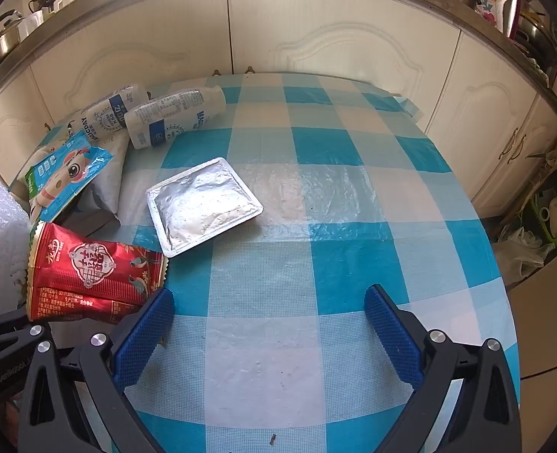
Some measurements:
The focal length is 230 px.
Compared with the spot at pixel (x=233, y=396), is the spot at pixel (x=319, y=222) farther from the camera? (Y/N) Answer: Y.
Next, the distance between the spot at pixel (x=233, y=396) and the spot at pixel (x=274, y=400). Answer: About 0.019 m.
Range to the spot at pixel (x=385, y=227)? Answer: About 0.142 m.
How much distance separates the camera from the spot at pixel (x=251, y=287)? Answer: About 0.118 m.
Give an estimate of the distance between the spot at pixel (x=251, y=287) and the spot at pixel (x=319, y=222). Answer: About 0.058 m.
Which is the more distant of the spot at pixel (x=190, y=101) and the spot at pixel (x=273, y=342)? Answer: The spot at pixel (x=190, y=101).
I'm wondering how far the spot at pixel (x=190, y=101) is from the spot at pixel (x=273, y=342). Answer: About 0.196 m.
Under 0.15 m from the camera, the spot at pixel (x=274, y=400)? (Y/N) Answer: Y.
